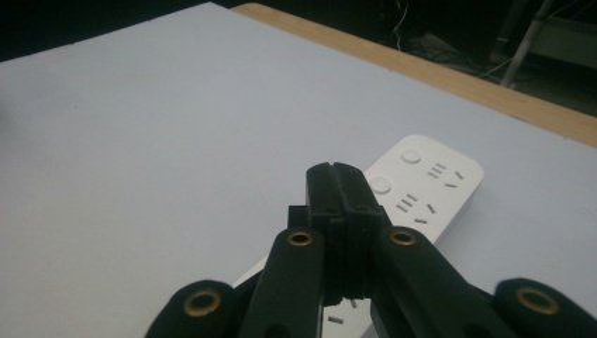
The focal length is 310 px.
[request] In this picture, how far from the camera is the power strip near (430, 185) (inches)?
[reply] roughly 8.7 inches
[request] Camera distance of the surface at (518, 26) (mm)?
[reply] roughly 1508 millimetres
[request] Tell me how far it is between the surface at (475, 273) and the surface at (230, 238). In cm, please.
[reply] roughly 17.2 centimetres
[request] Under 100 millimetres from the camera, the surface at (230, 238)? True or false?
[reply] false
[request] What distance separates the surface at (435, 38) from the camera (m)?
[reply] roughly 1.893 metres
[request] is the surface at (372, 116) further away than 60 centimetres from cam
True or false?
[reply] false
